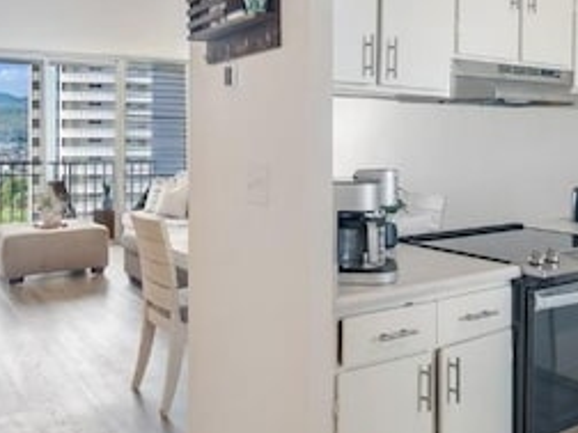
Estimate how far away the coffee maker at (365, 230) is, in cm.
207.6
